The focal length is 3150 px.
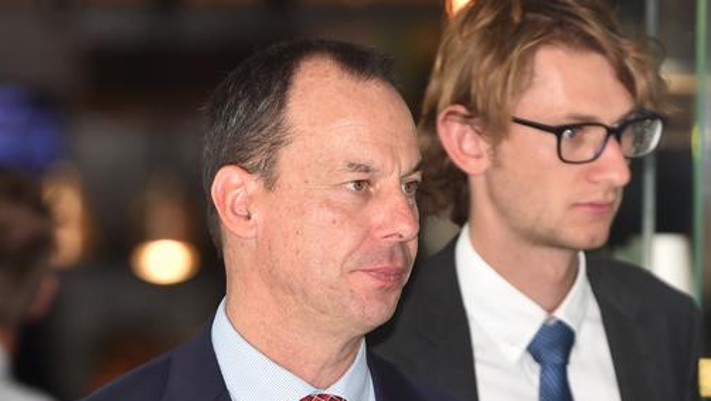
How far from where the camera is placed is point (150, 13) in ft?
83.8

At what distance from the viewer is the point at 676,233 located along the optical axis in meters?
6.79

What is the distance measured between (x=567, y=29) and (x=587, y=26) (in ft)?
0.14

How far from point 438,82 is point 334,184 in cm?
178

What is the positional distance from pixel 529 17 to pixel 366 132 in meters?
1.54

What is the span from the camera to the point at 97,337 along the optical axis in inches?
941

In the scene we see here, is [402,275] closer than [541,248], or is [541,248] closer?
[402,275]

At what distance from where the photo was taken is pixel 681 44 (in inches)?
266

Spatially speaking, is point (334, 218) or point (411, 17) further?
point (411, 17)

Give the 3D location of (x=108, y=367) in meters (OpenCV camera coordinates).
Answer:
(-1.87, 1.26, 23.80)

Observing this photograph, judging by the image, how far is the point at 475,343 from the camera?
5163 millimetres

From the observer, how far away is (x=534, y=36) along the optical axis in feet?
17.4

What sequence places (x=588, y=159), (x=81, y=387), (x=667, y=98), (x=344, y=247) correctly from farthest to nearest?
(x=81, y=387) > (x=667, y=98) > (x=588, y=159) > (x=344, y=247)

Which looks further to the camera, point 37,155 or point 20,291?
point 37,155

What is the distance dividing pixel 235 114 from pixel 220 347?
32 centimetres

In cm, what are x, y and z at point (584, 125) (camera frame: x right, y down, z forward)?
(37, -12, 504)

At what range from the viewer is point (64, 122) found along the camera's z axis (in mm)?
25191

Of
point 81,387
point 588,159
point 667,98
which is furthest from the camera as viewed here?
point 81,387

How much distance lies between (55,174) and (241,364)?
21.2 metres

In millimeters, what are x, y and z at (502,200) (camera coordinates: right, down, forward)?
(240, 0, 5147)

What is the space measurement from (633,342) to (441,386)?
488 millimetres

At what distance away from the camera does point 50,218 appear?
24.0 feet

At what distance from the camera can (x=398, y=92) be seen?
405 cm
